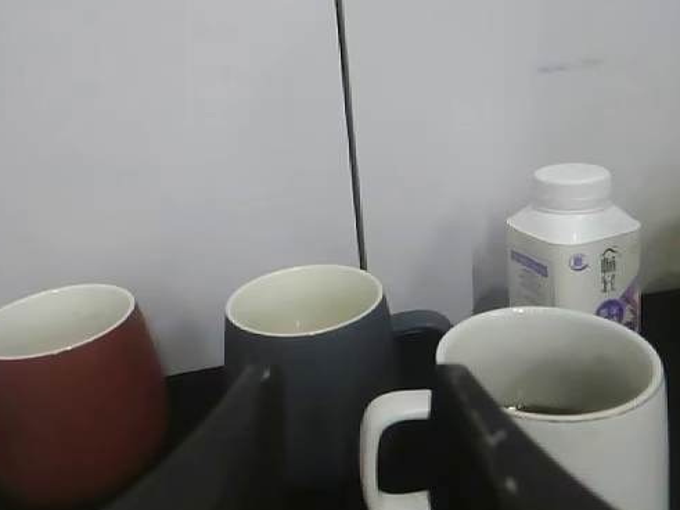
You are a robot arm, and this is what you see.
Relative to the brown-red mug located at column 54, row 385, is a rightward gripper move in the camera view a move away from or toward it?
away from
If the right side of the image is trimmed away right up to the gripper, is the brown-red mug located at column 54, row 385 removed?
no
